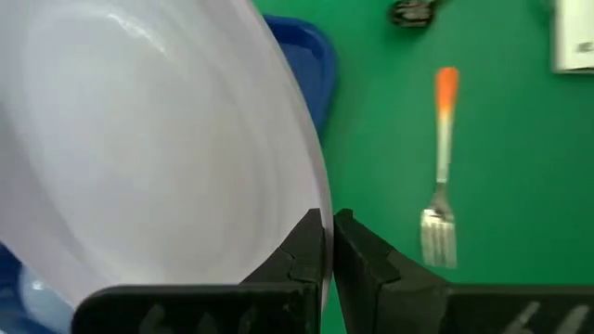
When the spot at pixel (58, 235) and the spot at pixel (180, 189) are compared by distance to the camera, the closer is the spot at pixel (180, 189).
In camera coordinates, the spot at pixel (238, 142) has a depth of 12.5 cm.
Of the spot at pixel (434, 74) and the spot at pixel (567, 301), the one nearer the lens is the spot at pixel (567, 301).
The estimated depth of the spot at pixel (69, 223) from the camera is 16.9 cm.
The z-distance from the camera to the spot at pixel (470, 90) is 31.1 cm.
